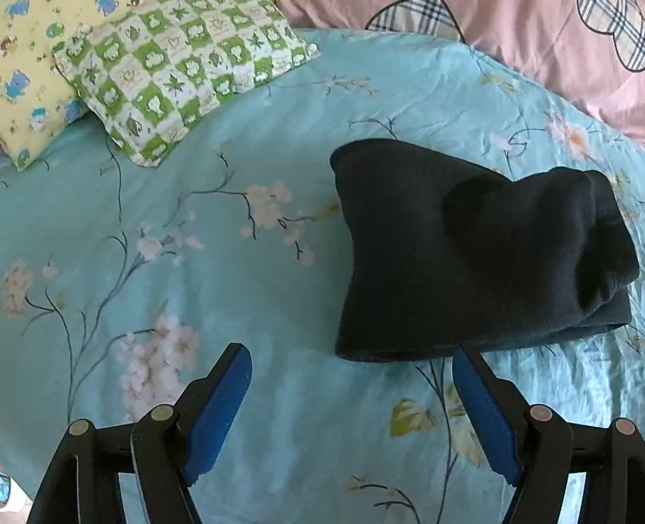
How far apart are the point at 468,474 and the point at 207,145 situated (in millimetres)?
379

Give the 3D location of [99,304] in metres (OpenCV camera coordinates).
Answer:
(-0.178, 0.033, 0.208)

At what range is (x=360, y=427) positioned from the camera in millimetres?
167

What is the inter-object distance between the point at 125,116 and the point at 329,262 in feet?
0.970

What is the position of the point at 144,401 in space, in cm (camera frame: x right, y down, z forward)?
(-11.5, 8.8, 16.9)

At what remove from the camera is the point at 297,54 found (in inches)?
17.00

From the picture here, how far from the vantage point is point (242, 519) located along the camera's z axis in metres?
0.131

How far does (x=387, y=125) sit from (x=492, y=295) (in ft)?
0.839

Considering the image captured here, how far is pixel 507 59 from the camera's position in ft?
1.308

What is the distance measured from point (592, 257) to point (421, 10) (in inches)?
18.87

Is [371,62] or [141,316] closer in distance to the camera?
[141,316]

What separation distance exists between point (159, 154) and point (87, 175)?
3.90 inches

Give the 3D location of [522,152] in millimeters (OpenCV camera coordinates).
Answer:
(251, -141, 332)

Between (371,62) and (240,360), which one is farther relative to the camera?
(371,62)

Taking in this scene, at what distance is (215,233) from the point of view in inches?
9.94

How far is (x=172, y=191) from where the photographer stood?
28.3 centimetres

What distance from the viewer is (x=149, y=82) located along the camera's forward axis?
0.291m

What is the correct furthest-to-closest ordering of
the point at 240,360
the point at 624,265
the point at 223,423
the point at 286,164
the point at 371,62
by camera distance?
the point at 371,62, the point at 286,164, the point at 624,265, the point at 240,360, the point at 223,423

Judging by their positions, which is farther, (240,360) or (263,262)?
(263,262)

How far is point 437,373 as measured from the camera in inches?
7.32

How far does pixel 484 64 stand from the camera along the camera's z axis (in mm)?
409

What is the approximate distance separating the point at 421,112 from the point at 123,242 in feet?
1.196

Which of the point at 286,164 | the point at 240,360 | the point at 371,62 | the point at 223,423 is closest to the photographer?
the point at 223,423
